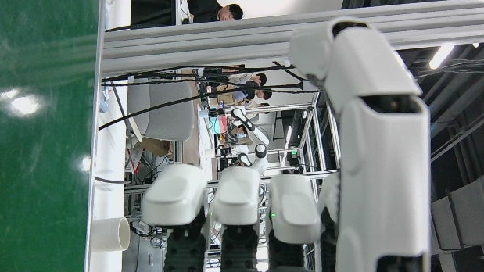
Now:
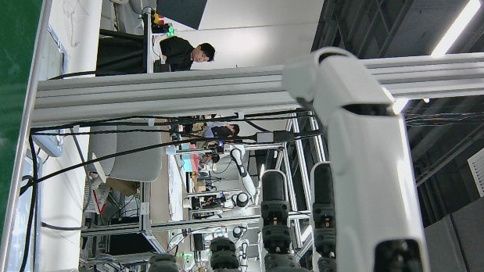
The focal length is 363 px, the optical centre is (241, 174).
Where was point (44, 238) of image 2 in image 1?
[95, 189]
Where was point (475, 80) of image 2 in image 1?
out of view
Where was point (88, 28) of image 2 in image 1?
out of view
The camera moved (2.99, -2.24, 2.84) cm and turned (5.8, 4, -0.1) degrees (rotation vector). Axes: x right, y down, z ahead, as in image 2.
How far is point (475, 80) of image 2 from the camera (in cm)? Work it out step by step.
In image 1: out of view, so can't triangulate
Depth by eye ≈ 60.7 cm
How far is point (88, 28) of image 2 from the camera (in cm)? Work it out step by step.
In image 1: out of view, so can't triangulate
Depth by eye ≈ 135.8 cm
